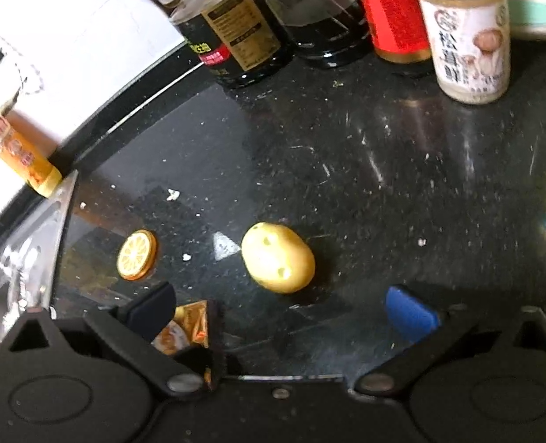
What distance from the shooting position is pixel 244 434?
0.045 meters

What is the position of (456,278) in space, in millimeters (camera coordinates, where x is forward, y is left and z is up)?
(147, -94, -30)

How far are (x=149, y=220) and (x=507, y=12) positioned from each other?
0.326 meters

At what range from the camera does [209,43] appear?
27.3cm

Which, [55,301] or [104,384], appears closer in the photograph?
[104,384]

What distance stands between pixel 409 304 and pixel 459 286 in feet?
0.199

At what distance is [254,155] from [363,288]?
14.3 centimetres

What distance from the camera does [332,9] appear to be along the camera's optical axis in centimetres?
21.8

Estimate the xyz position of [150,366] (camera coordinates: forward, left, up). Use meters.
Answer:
(0.061, 0.026, -0.031)

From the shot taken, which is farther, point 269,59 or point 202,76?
point 202,76

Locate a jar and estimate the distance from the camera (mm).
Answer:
(467, 26), 132 mm

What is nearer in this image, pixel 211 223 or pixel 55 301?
pixel 211 223

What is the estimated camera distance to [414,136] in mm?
197

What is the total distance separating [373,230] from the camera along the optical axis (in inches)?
7.22

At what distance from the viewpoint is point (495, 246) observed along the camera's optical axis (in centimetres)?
14.2

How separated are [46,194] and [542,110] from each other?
0.662m

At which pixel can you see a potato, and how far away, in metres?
(278, 256), 0.169 metres

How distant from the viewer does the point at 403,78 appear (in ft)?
0.734

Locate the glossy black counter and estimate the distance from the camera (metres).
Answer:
(399, 181), 0.189 metres

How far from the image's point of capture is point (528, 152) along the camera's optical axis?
0.493 feet
